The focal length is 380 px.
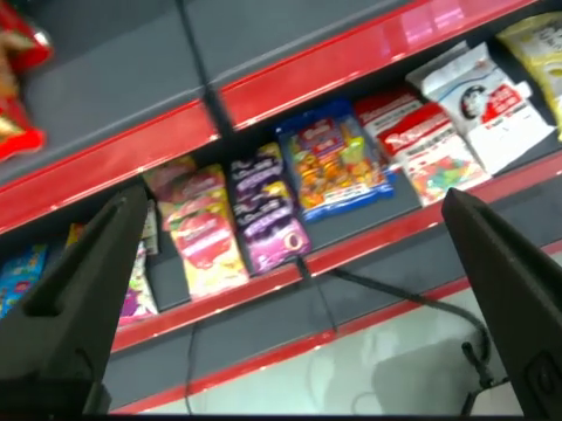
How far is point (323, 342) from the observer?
1.014 m

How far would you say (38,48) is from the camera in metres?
0.434

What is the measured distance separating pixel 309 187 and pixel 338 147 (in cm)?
9.8

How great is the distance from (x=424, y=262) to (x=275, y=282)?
514 millimetres

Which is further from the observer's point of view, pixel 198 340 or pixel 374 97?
pixel 198 340

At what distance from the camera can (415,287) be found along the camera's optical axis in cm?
100.7

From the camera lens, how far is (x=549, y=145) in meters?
0.673

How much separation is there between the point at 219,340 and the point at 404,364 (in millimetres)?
497

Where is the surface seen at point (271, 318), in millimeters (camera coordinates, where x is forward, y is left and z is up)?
(1039, 27, -295)

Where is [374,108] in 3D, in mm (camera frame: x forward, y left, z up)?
(788, -188, 206)

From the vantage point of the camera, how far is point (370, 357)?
1.035m

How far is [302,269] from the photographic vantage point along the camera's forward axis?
0.692 m

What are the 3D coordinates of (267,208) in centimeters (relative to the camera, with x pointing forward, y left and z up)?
(72.9, 2.5, 0.2)

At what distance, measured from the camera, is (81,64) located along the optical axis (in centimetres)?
41.1

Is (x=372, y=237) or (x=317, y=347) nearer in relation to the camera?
(x=372, y=237)

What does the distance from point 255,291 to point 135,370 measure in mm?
590

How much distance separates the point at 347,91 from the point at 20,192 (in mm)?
628

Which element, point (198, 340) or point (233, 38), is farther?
point (198, 340)

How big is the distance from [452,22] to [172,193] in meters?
0.614

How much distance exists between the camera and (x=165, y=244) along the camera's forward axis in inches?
30.13

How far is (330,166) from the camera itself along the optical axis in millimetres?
717

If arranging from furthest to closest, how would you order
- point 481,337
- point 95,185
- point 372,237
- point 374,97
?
point 481,337 → point 374,97 → point 372,237 → point 95,185

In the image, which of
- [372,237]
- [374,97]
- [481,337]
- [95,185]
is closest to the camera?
[95,185]
